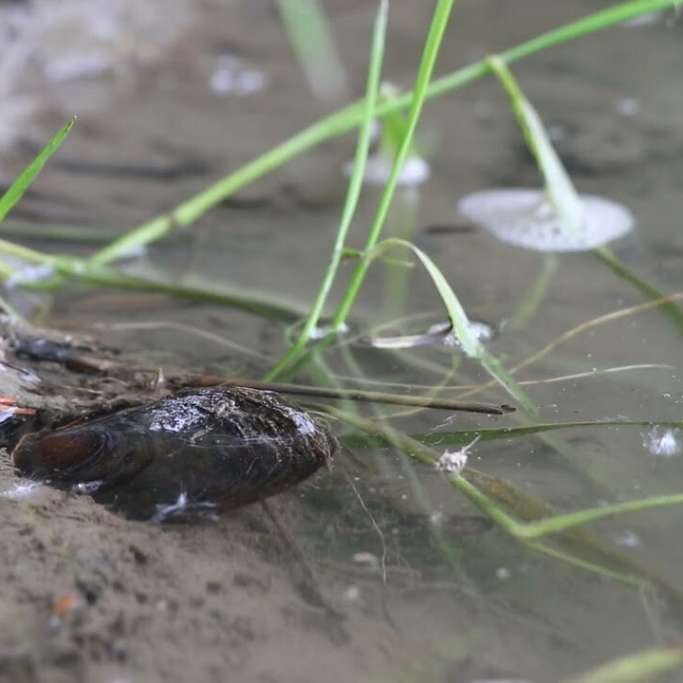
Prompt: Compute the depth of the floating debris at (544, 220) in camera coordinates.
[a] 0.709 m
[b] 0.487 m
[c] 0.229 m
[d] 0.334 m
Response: b

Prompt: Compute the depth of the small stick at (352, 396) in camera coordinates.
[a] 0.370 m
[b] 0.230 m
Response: a

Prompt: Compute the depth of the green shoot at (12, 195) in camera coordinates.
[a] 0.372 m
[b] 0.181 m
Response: a

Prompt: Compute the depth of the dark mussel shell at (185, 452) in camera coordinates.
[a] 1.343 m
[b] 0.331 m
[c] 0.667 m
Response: b

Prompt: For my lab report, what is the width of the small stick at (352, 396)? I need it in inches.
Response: 0.1 in.

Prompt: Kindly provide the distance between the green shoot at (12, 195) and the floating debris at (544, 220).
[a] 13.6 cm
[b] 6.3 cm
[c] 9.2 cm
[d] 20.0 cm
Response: d

